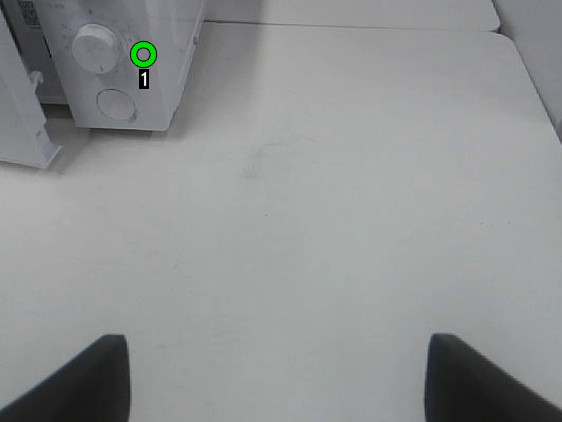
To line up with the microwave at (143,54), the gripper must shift left.
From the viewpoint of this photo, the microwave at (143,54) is 18 inches away.
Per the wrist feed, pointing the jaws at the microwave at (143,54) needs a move up.
